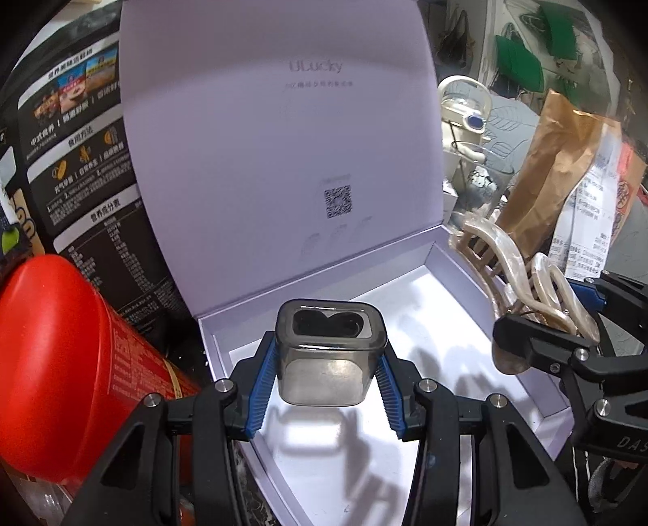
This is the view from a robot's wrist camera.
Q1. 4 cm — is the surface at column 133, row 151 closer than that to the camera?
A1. no

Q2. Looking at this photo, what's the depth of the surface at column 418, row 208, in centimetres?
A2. 18.8 cm

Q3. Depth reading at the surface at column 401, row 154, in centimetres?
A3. 15.8 cm

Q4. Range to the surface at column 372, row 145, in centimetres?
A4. 14.6 cm

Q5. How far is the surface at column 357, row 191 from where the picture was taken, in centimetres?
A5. 15.6 cm

